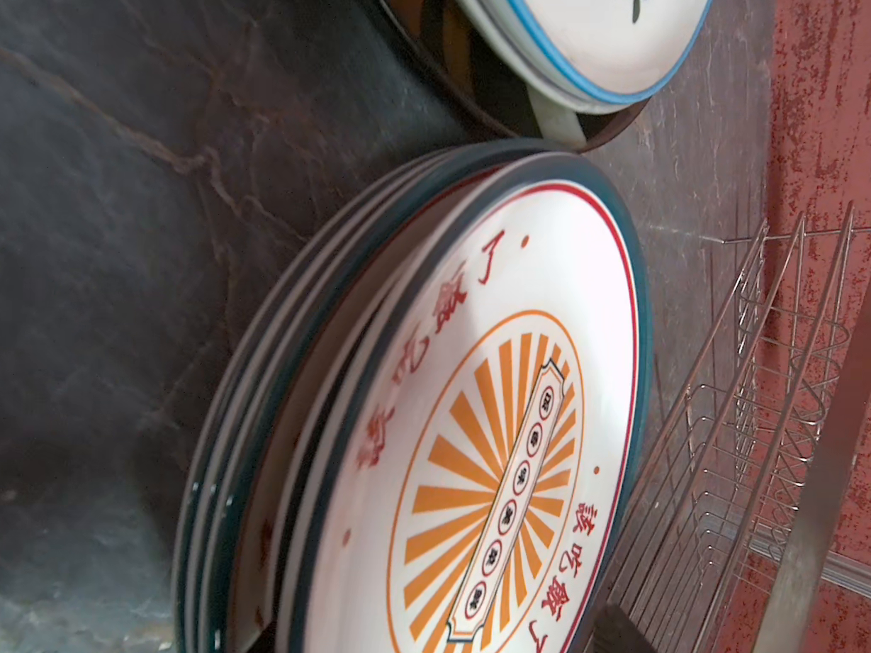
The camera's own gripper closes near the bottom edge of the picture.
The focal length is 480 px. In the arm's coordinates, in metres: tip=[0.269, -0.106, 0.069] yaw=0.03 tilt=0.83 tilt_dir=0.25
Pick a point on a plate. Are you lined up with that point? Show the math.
Plate: pixel (470, 473)
Where the gripper would land if lowered straight down: (364, 574)
Gap right in the image ≈ 0.044 m
Gap up in the image ≈ 0.003 m
Image right, in the arm's axes = (cos(yaw), sin(yaw)) = (cos(0.03), sin(0.03)) = (1.000, 0.030)
Image up, in the arm's axes = (-sin(yaw), cos(yaw)) = (-0.030, 1.000)
Move = gap right × image right + gap up × image up = 0.044 × (1.000, 0.030) + 0.003 × (-0.030, 1.000) = (0.044, 0.004) m
Target = tip + move = (0.269, -0.106) + (0.044, 0.004) = (0.313, -0.102) m
Distance to move = √(0.044² + 0.004²) = 0.044 m
Lined up (within 0.02 m)? 0.044 ≥ 0.02, so no
